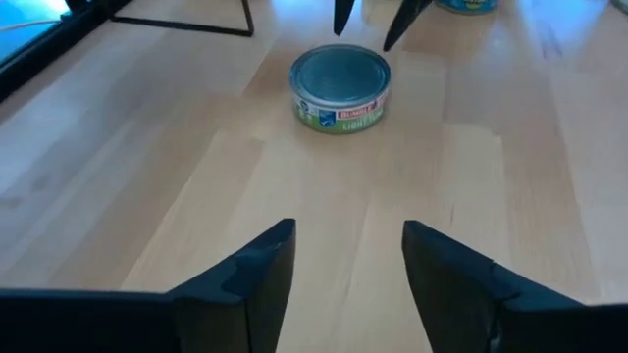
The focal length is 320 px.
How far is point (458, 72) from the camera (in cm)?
30.1
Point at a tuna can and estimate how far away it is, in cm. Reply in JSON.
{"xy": [340, 73], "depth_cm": 26.4}
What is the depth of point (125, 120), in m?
0.28
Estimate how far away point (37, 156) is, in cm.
26.3
